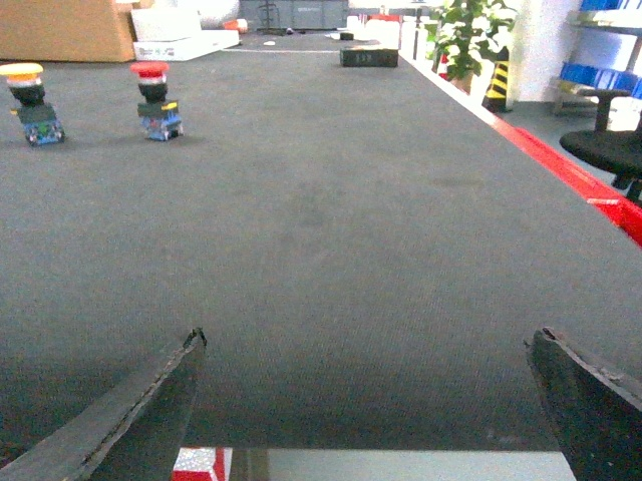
Check: the surface at (172, 187) nearer than 70 cm to camera?
Yes.
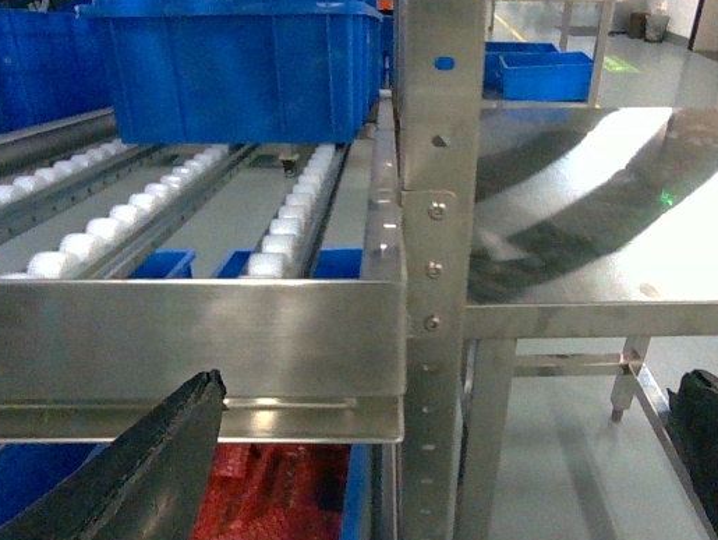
Check: the surface at (466, 448) nearer than 20 cm to camera?
No.
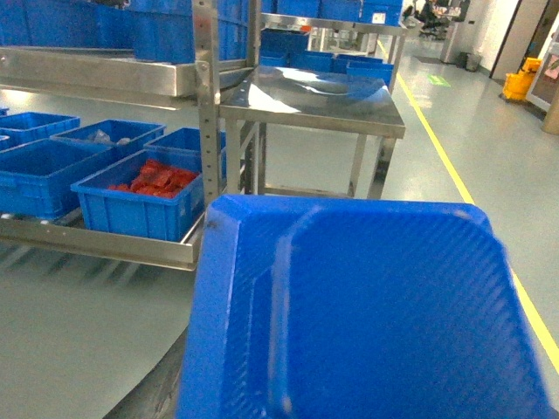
Check: the surface at (217, 129) nearer than 200 cm to camera?
Yes.
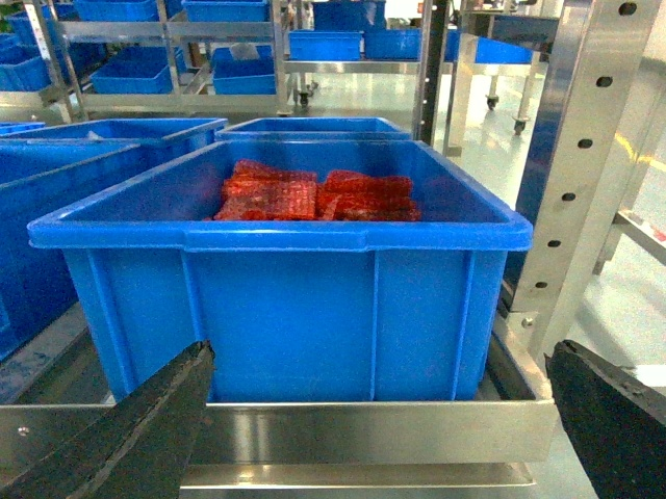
Check: the surface at (181, 399) nearer than 4 cm to camera?
No.
